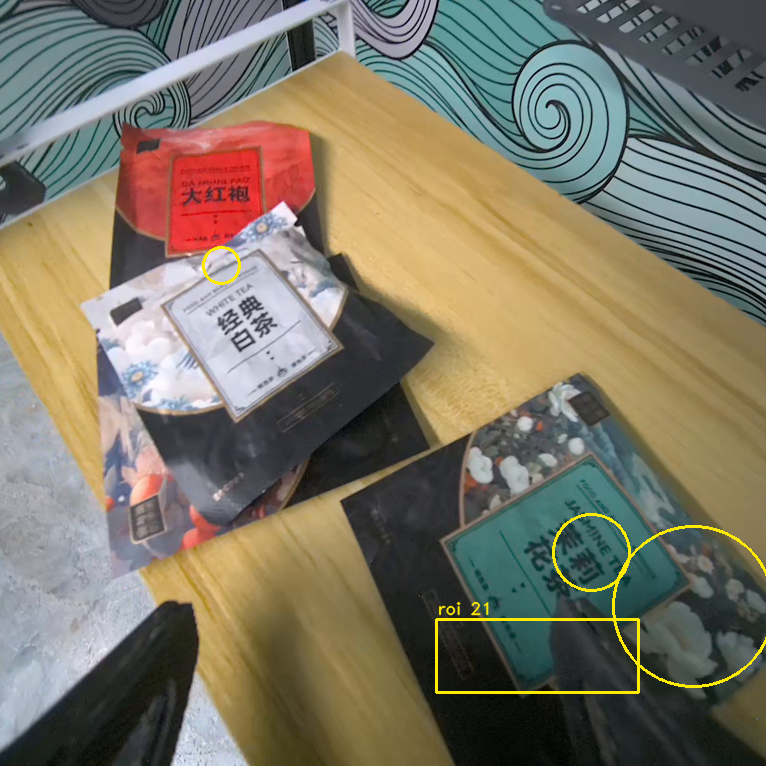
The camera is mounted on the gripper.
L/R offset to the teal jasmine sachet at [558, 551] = right 5 cm
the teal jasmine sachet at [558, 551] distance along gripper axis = 2 cm
